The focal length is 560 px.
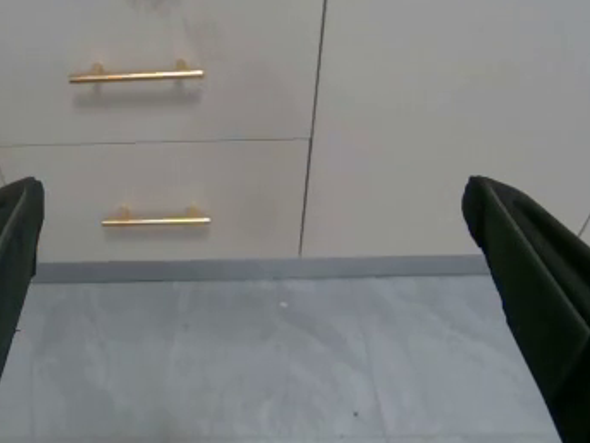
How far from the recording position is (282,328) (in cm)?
92.8

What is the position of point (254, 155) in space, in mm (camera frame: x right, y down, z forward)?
(-58, -91, 769)

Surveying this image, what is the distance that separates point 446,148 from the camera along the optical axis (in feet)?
2.64

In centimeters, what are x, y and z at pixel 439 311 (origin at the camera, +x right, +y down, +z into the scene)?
(23.4, 14.8, 97.5)

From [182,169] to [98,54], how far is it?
0.668 ft

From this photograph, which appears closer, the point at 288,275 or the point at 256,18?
the point at 256,18

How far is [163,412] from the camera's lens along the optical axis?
2.709ft

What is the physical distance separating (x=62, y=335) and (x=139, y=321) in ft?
0.42

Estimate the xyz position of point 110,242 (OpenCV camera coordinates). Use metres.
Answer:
(-0.295, 0.034, 0.866)

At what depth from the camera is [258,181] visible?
0.81m

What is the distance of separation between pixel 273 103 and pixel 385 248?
34.9 centimetres

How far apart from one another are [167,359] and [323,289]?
28.8cm

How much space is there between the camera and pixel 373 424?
2.778 feet

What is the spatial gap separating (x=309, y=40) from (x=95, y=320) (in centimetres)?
57.4

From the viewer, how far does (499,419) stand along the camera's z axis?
87.0 centimetres

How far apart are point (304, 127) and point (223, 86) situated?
0.412 ft

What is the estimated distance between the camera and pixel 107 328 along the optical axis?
0.90 metres

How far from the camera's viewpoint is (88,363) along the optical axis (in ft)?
2.82

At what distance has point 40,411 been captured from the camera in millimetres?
807

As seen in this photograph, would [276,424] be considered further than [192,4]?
Yes
